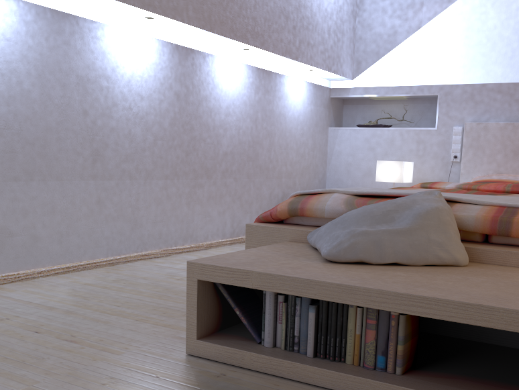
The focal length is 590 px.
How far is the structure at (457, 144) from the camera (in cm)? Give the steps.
Edge pixels: (458, 126), (455, 161)
Physical size ≈ 29.8 cm
Size in pixels = √((458 − 455)² + (161 − 126)²) = 35 px
Depth = focal length × physical size ÷ size in pixels = 590 × 29.8 ÷ 35 = 502.3 cm
